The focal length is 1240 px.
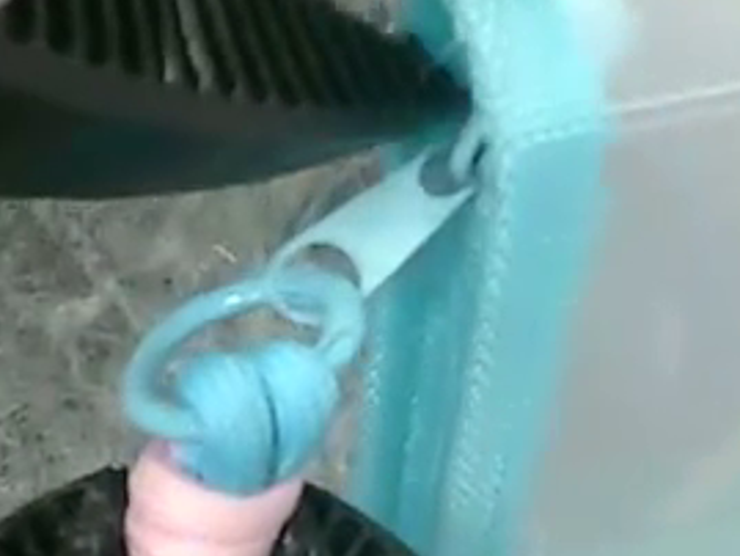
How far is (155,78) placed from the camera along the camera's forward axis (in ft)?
0.311

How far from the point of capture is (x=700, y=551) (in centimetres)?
22.9

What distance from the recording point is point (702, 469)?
22.8 centimetres

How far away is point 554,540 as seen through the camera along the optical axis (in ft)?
0.720

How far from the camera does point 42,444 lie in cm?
20.1

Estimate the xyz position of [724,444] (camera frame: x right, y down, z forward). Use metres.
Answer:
(0.064, 0.030, 0.229)

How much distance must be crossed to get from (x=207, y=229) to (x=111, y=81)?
12.0cm

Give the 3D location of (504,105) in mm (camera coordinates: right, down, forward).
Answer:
(15, -19, 139)

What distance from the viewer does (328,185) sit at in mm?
217

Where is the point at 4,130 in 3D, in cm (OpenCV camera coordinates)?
(-2.7, -1.1, 9.0)

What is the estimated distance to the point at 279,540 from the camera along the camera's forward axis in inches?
5.04

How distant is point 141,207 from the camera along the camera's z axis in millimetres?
209

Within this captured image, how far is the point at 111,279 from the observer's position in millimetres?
206
